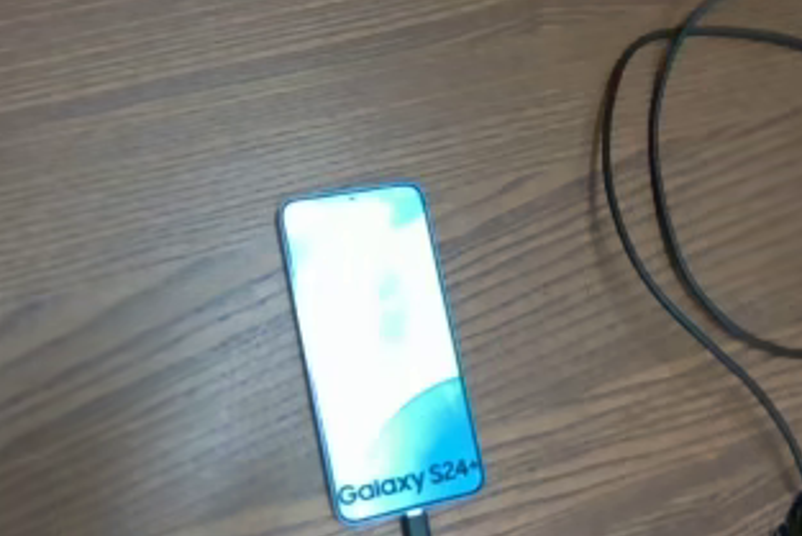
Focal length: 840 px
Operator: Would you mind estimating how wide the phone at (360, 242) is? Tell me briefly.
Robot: For the phone at (360, 242), the width is 7.5 cm.
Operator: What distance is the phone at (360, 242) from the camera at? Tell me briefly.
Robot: In camera coordinates, the phone at (360, 242) has a depth of 41.4 cm.
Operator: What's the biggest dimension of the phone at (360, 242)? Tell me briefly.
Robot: The estimated length of the phone at (360, 242) is 15.8 cm.
